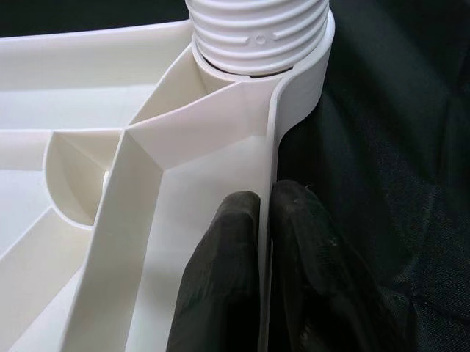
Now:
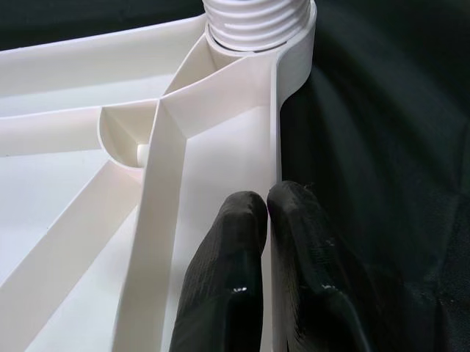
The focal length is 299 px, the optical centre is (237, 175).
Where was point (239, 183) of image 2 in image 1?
hidden
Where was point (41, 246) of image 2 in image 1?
out of view
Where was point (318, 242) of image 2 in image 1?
on the gripper
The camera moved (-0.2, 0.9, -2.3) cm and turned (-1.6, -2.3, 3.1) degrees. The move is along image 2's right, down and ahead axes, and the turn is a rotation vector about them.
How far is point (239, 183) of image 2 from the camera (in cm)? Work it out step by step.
Match in image 1: hidden, so can't triangulate
Depth ≈ 15.6 cm
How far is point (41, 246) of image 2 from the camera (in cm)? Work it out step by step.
Match in image 1: out of view, so can't triangulate
Depth ≈ 13.6 cm
